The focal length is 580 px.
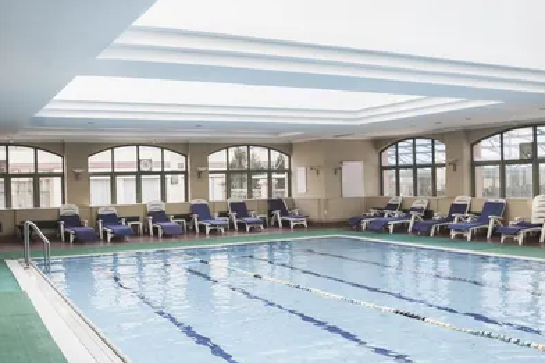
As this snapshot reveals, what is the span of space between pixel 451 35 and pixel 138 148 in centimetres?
1185

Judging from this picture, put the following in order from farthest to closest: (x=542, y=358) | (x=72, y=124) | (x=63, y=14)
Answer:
(x=72, y=124)
(x=542, y=358)
(x=63, y=14)

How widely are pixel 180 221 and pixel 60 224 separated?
359 cm

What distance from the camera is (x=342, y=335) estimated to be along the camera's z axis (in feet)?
20.1

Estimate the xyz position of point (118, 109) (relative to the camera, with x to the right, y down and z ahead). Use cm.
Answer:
(-316, -149, 1176)

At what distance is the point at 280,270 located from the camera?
1025 cm

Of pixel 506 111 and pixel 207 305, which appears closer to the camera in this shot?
pixel 207 305

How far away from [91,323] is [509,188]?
13.2 m

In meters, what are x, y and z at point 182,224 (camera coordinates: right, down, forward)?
(-2.69, 1.29, 17.25)

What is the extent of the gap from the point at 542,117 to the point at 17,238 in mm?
13833

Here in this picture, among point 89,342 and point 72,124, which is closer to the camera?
point 89,342

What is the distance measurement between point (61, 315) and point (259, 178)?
44.7 ft

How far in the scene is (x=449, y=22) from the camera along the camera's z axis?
8.33m

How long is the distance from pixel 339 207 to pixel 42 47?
48.6 feet

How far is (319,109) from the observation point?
543 inches

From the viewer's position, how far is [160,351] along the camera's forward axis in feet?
18.2

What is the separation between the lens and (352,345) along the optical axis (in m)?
5.76

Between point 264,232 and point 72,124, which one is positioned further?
point 264,232

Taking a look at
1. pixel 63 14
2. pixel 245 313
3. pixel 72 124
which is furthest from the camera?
pixel 72 124

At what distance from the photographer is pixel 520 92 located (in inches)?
385

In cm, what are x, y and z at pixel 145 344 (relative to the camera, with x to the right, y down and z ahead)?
(-128, 164, 577)

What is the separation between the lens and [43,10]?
428 centimetres

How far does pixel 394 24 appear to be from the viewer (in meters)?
7.89
